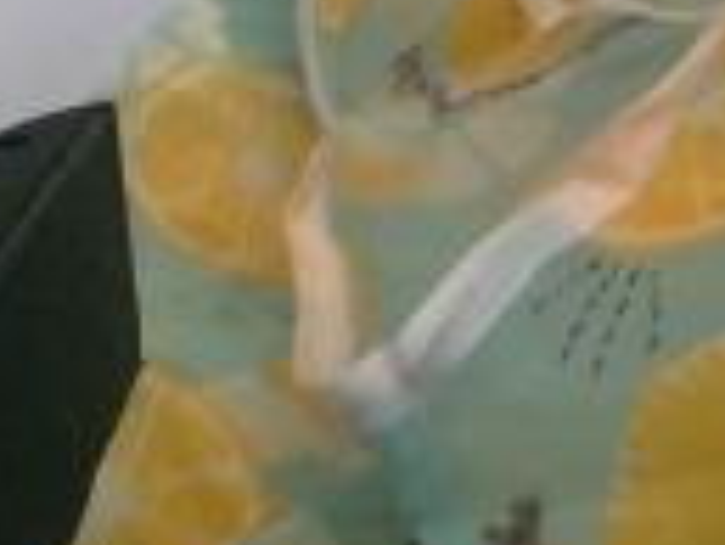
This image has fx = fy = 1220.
### I'm trying to tell which is farther from the camera, the spot at pixel (458, 339) or the spot at pixel (469, 137). Answer in a sentence.
Comparing the spot at pixel (458, 339) with the spot at pixel (469, 137), the object at greater depth is the spot at pixel (469, 137).

### I'm trying to tell which is farther from the camera, the spot at pixel (615, 379) or the spot at pixel (8, 396). Answer in a sentence.
Comparing the spot at pixel (615, 379) with the spot at pixel (8, 396), the object at greater depth is the spot at pixel (615, 379).

### I'm trying to tell which is farther from the camera, the spot at pixel (81, 30) or the spot at pixel (716, 227). Answer in a sentence.
Comparing the spot at pixel (81, 30) with the spot at pixel (716, 227), the object at greater depth is the spot at pixel (81, 30).

### How far away does the spot at pixel (592, 334) sit from the point where this was shot? Answer in a sentence.
Looking through the camera, the spot at pixel (592, 334) is about 15.3 cm away.

### Q: distance between the spot at pixel (716, 227) and the spot at pixel (469, 137)? Answer in a sentence.
Measured point to point, the spot at pixel (716, 227) and the spot at pixel (469, 137) are 4.5 cm apart.

### The spot at pixel (81, 30) from the spot at pixel (458, 339), distance? Reply in plain English.
Straight-line distance, the spot at pixel (81, 30) to the spot at pixel (458, 339): 13.8 cm.

### Judging from the image, how far is the spot at pixel (615, 379) from the spot at pixel (592, 334)? Answer in a sentence.
The actual distance between the spot at pixel (615, 379) and the spot at pixel (592, 334) is close to 0.6 cm.

